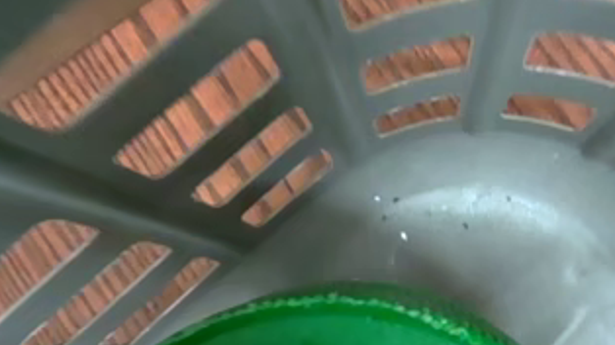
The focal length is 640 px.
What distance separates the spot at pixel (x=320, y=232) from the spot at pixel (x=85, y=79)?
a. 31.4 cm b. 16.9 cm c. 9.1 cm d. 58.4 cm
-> c
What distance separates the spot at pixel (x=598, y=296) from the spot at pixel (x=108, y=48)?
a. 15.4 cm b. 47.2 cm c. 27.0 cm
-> a
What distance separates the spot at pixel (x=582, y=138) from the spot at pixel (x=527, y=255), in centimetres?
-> 3.0 cm
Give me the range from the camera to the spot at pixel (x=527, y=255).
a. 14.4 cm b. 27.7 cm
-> a
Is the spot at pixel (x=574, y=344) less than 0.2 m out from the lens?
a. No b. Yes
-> b
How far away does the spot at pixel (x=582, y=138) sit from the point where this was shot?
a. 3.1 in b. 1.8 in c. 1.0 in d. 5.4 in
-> d
